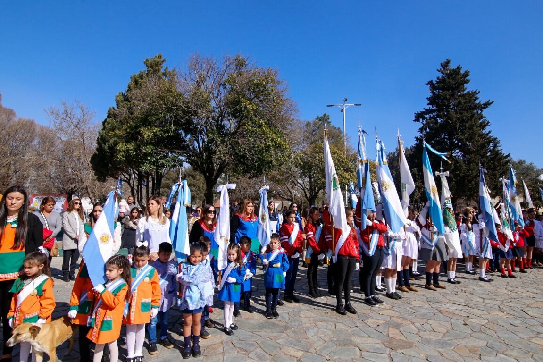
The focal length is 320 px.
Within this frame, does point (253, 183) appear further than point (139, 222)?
Yes

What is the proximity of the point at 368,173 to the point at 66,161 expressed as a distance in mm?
30605

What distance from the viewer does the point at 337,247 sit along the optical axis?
5.57 m

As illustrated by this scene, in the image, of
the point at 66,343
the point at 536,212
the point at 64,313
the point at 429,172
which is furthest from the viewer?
the point at 536,212

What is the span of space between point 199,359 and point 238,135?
13.0 metres

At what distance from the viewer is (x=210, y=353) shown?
3.96 metres

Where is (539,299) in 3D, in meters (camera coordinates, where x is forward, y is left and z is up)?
(6.73, -5.55, -2.45)

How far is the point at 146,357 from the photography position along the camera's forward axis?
12.5ft

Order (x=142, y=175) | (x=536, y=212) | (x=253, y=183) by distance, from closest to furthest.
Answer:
(x=536, y=212), (x=142, y=175), (x=253, y=183)

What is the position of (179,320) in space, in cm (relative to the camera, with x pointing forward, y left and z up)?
(514, 150, -227)

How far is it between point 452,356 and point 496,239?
18.4ft

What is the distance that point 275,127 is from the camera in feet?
53.8

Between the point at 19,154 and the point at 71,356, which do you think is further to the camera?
the point at 19,154

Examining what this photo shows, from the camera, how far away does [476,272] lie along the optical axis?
934 centimetres

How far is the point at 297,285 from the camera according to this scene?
7.57 metres

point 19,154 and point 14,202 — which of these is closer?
point 14,202

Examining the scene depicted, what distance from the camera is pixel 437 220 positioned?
23.6 ft

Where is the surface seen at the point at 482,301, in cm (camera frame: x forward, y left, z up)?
(641, -417, -239)

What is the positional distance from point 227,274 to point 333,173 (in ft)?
8.51

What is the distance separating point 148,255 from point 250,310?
247 centimetres

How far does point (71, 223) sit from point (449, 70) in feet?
121

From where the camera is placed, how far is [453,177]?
31142mm

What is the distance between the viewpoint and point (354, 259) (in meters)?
5.70
